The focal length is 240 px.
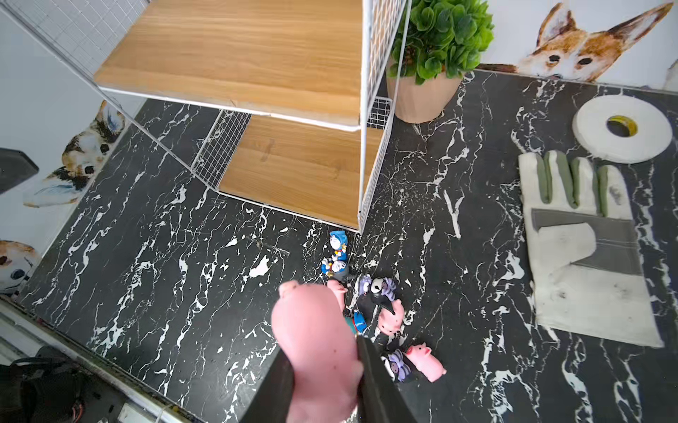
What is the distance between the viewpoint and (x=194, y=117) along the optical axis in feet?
1.820

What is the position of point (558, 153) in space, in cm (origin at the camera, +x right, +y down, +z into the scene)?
(37.5, -9.3, 38.7)

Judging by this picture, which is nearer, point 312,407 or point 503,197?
point 312,407

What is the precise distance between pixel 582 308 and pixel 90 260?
0.834m

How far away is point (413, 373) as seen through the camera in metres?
0.329

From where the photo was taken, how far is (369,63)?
0.480 ft

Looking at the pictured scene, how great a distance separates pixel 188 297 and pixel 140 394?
148mm

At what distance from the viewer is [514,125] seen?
42.7cm

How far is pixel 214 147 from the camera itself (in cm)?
51.4

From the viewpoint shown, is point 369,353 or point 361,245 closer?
point 369,353

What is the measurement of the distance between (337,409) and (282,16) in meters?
0.287

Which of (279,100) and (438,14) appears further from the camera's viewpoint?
(438,14)

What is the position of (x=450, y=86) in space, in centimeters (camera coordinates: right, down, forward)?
(18.5, -18.3, 36.2)

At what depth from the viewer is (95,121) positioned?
22.81 inches

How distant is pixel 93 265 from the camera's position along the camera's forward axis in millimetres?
468

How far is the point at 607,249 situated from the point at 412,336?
299 millimetres

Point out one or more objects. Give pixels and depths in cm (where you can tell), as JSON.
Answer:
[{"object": "white-and-grey work glove", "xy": [587, 256], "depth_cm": 33.7}, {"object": "potted green plant", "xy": [436, 55], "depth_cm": 30.9}, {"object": "pink pig", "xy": [315, 337], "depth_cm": 7.7}, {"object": "white tape roll", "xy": [624, 127]}]

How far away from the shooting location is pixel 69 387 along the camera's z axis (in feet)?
1.221
